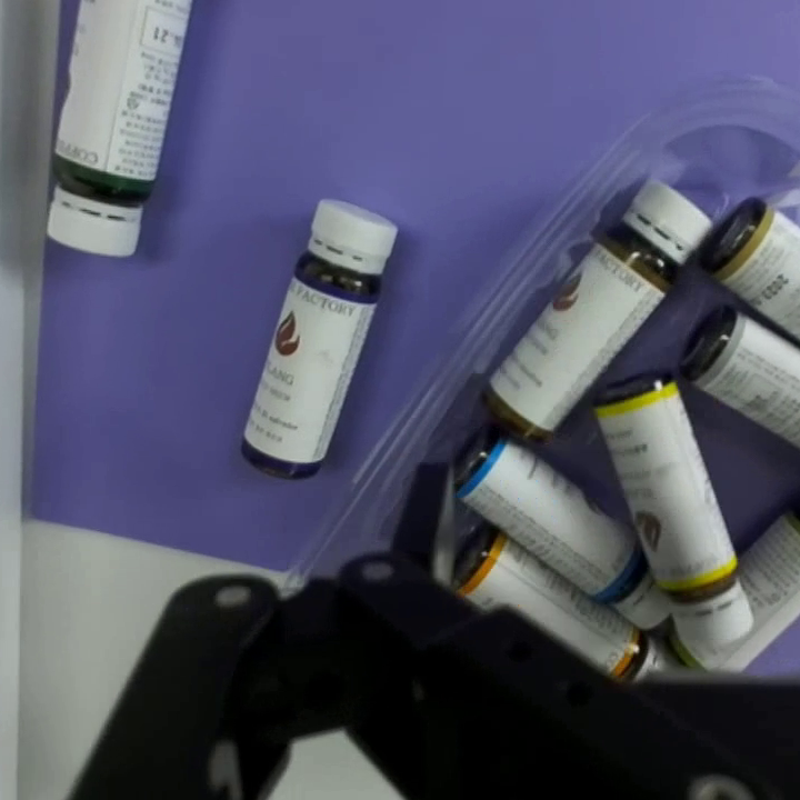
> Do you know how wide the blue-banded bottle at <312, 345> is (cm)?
Best guess: 2.3 cm.
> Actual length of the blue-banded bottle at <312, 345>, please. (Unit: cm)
About 7.9 cm.
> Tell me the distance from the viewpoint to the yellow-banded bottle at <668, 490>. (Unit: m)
0.219 m from the camera.
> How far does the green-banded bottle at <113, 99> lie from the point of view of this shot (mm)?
It's roughly 203 mm from the lens.
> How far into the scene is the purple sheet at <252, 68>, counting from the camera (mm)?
Depth: 222 mm.
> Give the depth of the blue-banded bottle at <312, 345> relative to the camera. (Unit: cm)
Roughly 22.2 cm from the viewpoint.
